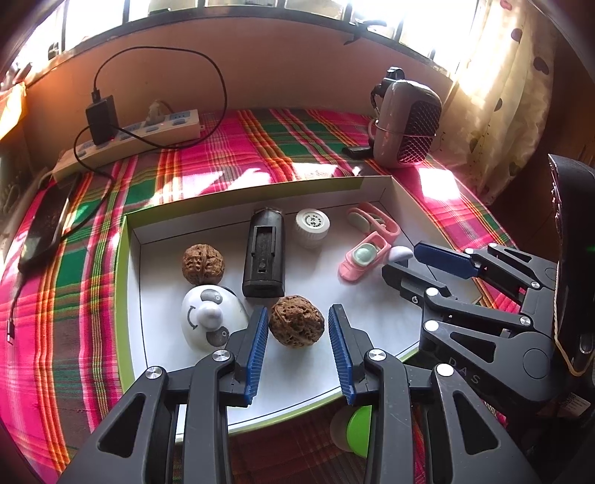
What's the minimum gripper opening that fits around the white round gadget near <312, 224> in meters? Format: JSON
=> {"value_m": 0.025}
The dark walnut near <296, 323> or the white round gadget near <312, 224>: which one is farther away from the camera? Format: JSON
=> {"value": "white round gadget"}
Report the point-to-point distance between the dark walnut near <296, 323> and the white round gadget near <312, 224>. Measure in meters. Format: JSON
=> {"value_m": 0.081}
